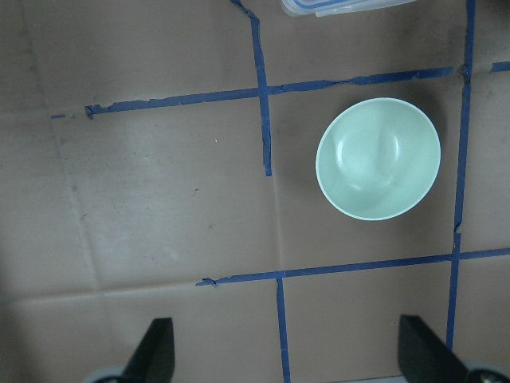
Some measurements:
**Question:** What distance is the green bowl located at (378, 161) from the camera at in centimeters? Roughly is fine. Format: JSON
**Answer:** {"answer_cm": 45}

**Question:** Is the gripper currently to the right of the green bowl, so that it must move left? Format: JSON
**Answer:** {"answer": false}

